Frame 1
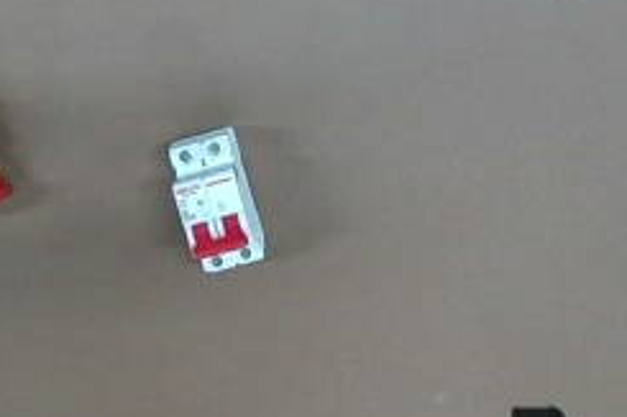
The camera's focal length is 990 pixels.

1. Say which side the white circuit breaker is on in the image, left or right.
Left.
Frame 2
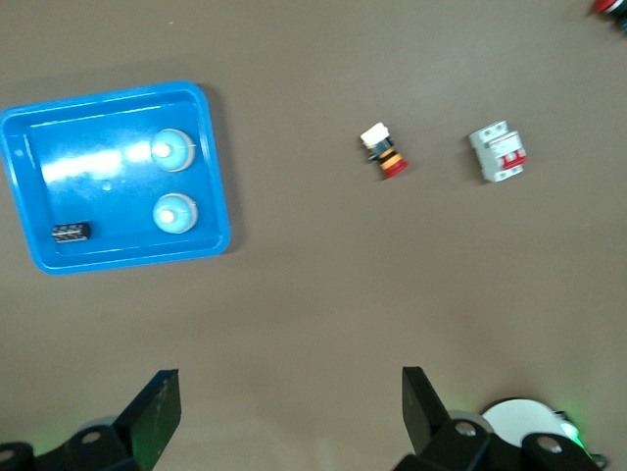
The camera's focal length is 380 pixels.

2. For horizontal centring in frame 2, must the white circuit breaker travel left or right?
Left.
